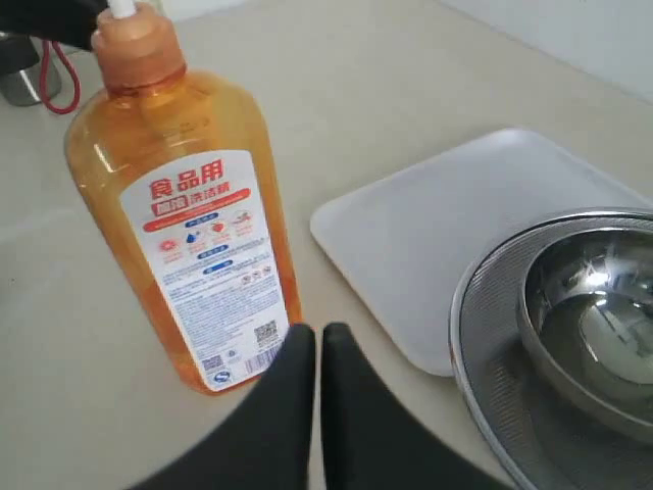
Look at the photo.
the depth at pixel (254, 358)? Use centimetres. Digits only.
33.0
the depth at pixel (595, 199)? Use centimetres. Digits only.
45.1
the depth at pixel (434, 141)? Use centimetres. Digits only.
53.9
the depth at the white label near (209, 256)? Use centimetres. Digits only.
26.1
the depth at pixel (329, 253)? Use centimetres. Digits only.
41.8
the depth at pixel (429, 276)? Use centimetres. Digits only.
39.9
